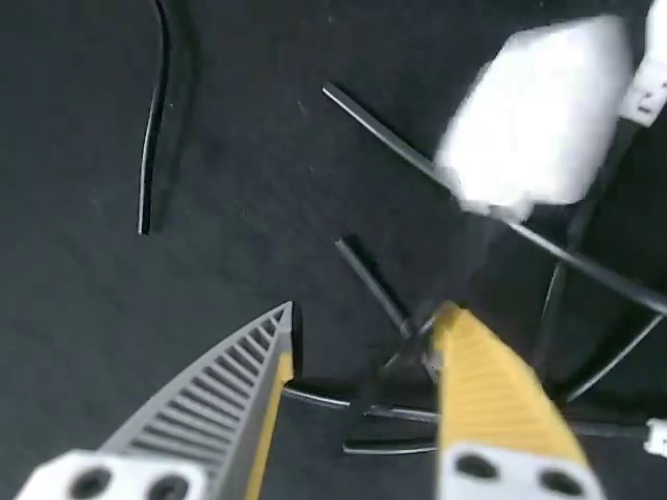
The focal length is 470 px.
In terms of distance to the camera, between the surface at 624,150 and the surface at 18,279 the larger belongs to the surface at 18,279.
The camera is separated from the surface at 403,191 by 16.6 centimetres.
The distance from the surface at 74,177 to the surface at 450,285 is 18.5 centimetres.
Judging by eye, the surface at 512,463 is 7.5 centimetres from the camera.
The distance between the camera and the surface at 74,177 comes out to 23.2 centimetres.
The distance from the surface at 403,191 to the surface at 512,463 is 10.6 centimetres.
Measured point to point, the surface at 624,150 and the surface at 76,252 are 23.2 centimetres apart.
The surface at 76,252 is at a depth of 23.4 centimetres.
